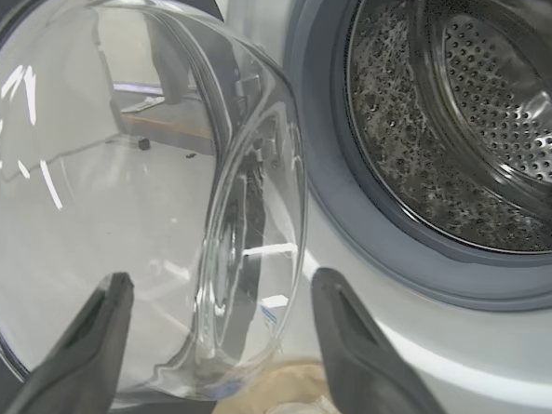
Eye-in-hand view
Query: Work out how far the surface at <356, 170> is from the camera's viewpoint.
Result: 526 mm
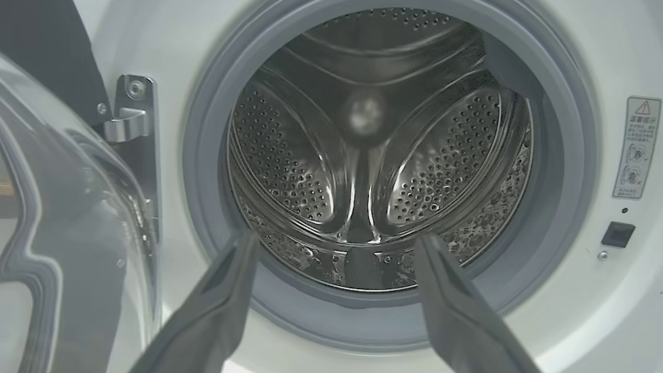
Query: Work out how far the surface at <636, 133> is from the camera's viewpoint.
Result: 290 mm
